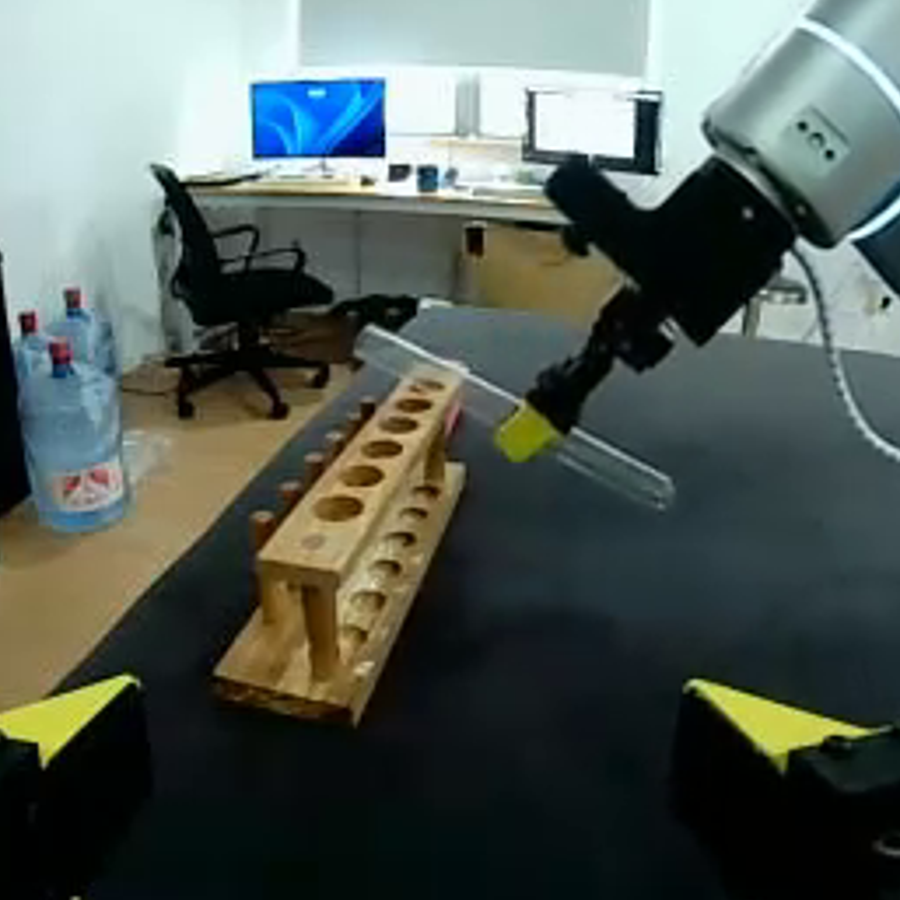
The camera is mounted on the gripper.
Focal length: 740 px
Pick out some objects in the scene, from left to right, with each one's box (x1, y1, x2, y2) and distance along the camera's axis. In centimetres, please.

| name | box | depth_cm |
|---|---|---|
| large blue water bottle | [21, 340, 130, 532] | 168.6 |
| black office chair | [151, 165, 333, 420] | 231.2 |
| wooden test tube rack | [214, 368, 466, 721] | 28.2 |
| computer monitor | [249, 77, 385, 161] | 284.1 |
| computer monitor | [522, 88, 662, 175] | 253.2 |

